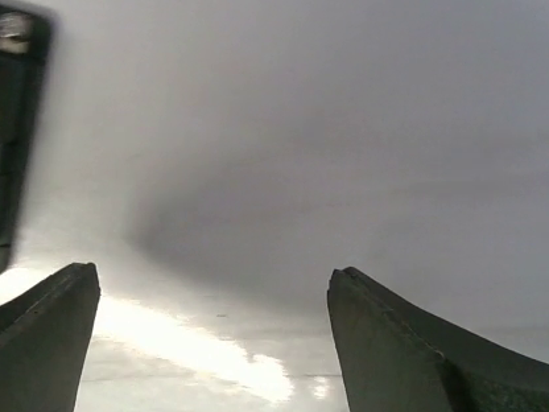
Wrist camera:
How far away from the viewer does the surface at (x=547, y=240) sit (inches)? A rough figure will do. ~7 inches
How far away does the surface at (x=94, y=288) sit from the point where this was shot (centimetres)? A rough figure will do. ~15 centimetres
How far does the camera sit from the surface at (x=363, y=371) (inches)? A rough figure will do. ~5 inches
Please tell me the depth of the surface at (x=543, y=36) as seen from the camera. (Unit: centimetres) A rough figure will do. ~17 centimetres
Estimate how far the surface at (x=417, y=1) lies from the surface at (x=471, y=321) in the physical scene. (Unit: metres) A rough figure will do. ~0.11 metres
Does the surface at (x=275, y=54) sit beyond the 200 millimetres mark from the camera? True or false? false
